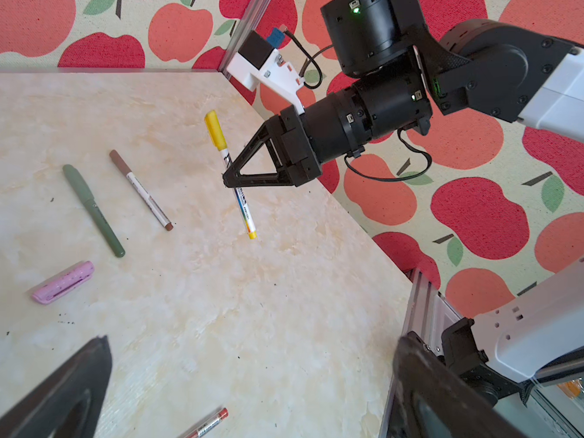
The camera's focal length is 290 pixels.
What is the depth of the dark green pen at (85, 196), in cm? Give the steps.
Actual span ~ 13.8 cm
Edge pixels: (66, 164), (122, 256)
Span in the image = sqrt((122 - 66)**2 + (256 - 164)**2) = 108 px
Distance = focal length * actual span / span in the image = 290 * 13.8 / 108 = 37.1 cm
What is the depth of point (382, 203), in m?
0.74
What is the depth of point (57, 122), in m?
0.43
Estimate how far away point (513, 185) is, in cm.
58.5
